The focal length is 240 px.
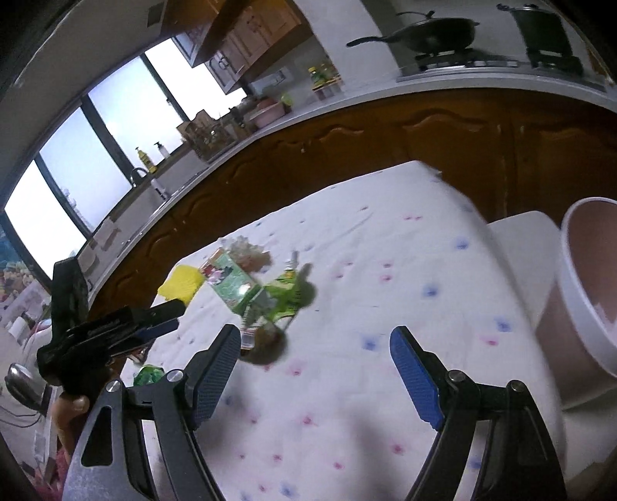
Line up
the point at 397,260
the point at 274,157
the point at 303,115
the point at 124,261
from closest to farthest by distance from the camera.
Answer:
the point at 397,260 < the point at 303,115 < the point at 124,261 < the point at 274,157

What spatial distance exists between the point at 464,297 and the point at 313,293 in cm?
16.2

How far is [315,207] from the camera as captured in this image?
1.354 feet

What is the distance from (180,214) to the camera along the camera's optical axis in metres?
1.203

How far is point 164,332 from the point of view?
244 mm

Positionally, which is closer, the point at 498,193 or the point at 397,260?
the point at 397,260

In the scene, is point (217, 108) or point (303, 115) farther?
point (217, 108)

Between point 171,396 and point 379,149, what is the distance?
0.921 metres

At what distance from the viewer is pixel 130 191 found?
54.39 inches

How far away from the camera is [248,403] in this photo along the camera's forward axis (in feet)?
0.661

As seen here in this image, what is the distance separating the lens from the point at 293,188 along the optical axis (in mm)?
1448

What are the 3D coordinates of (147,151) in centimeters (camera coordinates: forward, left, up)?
(142.7, 135.8, 92.7)

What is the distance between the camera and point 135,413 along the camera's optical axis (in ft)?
0.205

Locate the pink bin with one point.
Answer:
(590,285)

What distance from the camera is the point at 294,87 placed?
1428 millimetres

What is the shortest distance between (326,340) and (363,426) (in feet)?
0.297

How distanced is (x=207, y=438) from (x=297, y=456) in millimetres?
114

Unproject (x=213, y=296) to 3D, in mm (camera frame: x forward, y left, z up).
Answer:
(376, 170, -53)
